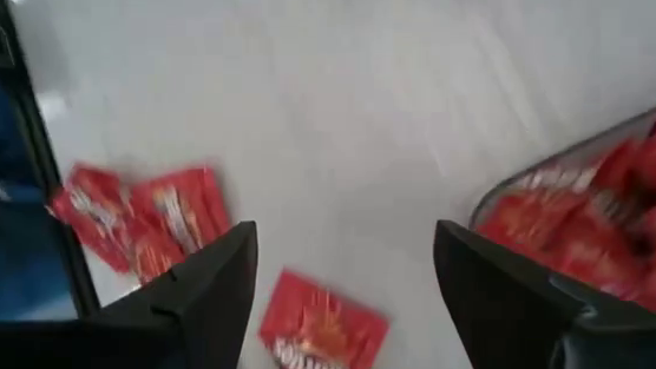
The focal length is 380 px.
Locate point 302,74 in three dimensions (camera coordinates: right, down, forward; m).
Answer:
(-0.019, -0.081, 0.278)

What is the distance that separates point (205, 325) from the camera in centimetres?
6.3

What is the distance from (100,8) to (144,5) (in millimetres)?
44

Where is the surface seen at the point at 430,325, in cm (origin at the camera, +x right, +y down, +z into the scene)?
(6.9, 9.5, 26.1)

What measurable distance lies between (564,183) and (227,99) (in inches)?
9.09

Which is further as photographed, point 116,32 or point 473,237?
point 116,32

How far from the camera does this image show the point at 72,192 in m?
0.30

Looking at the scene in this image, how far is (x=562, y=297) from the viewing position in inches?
2.58

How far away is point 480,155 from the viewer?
9.95 inches

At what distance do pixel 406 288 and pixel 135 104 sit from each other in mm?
259

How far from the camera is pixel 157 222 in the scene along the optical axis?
0.29m

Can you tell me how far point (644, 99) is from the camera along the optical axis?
0.760 ft

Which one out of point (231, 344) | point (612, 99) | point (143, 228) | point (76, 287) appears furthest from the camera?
point (76, 287)

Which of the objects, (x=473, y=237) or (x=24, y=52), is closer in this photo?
(x=473, y=237)

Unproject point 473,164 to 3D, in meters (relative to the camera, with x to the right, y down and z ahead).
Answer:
(0.096, -0.013, 0.254)

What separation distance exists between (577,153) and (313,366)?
0.732 ft

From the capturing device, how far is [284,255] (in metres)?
0.28

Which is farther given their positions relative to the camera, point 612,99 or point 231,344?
point 612,99

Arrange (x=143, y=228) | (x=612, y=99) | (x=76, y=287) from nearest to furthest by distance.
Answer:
(x=612, y=99) → (x=143, y=228) → (x=76, y=287)

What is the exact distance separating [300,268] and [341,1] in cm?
19.6

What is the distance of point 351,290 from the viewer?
0.897ft

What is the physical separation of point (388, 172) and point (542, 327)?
7.97 inches

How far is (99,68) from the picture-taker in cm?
31.8
